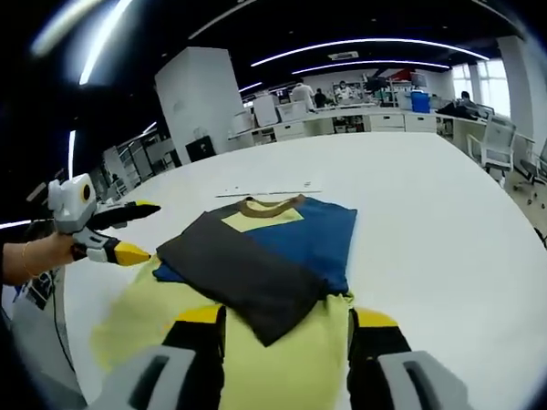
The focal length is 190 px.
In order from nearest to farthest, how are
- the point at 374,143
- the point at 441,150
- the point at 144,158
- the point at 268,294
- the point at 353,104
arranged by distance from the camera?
1. the point at 268,294
2. the point at 441,150
3. the point at 374,143
4. the point at 353,104
5. the point at 144,158

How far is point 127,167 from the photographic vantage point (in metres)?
4.874

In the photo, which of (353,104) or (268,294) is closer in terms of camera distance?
(268,294)

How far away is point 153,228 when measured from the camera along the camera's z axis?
46.7 centimetres

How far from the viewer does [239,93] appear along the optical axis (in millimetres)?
3120

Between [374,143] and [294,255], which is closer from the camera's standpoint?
[294,255]

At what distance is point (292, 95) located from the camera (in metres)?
3.779

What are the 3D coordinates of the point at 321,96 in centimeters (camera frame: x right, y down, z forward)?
(131.9, -315.8, 477.0)

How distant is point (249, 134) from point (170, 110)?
1.496 meters

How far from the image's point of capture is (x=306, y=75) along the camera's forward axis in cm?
515.7

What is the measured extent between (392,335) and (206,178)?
789 mm

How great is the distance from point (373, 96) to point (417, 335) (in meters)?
6.036

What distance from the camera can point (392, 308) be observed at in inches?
5.23

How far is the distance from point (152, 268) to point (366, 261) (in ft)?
1.135

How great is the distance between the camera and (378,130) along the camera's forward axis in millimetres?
1763

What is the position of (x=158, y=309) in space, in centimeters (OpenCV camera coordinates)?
(-16.3, 14.0, 20.2)

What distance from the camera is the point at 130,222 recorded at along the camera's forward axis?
0.596m

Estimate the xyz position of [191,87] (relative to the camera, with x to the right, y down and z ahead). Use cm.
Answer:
(-127.5, -183.4, 238.8)

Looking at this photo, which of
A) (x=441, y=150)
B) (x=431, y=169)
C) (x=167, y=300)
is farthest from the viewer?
(x=441, y=150)

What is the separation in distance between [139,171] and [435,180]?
6.850 meters

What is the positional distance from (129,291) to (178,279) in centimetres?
12.7

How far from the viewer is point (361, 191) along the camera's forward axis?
0.333m

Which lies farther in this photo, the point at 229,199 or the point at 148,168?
the point at 148,168
